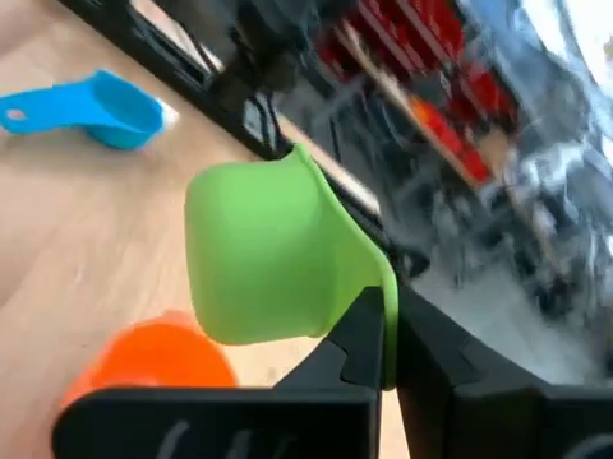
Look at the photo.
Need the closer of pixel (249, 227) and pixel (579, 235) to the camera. pixel (249, 227)
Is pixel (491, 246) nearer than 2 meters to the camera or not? nope
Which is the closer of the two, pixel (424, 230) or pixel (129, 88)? pixel (129, 88)
